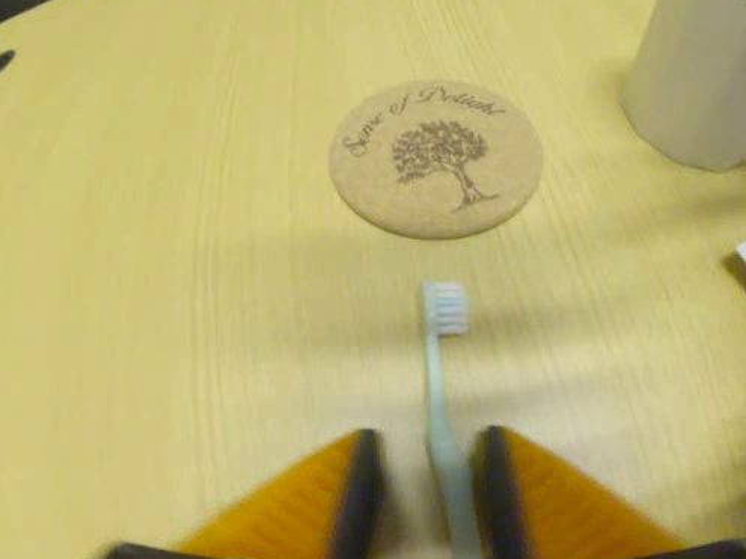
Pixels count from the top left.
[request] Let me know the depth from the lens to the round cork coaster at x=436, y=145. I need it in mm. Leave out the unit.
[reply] 222
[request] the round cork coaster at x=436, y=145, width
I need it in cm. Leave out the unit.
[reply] 10.0
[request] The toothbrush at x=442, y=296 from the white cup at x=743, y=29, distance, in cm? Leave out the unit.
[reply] 18.1
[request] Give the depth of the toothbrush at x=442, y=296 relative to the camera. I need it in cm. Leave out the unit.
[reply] 18.5
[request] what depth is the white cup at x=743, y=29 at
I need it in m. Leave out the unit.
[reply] 0.150
